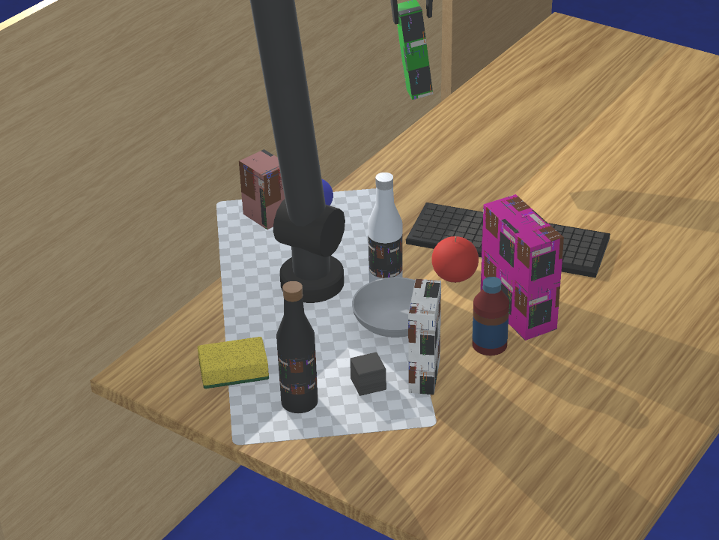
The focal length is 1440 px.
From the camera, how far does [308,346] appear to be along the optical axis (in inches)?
88.09

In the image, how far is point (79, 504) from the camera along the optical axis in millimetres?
3035

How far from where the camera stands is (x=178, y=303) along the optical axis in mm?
3102

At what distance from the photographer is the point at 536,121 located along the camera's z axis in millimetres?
3036

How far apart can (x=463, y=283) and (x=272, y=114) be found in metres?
0.50

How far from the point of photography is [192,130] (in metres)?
2.94

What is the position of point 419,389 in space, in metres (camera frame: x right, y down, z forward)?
(0.098, 0.194, 2.333)

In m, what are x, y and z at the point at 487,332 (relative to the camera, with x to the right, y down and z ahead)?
(0.213, 0.104, 2.386)

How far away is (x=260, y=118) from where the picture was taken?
10.282 ft

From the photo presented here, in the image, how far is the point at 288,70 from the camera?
2.24m

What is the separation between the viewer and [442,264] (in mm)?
2541

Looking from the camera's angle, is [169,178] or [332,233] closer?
[332,233]

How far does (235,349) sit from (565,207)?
76.1cm

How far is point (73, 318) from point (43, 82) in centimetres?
50.9

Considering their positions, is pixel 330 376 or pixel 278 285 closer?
pixel 330 376

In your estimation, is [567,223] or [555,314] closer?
[555,314]

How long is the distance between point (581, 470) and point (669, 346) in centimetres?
34.7
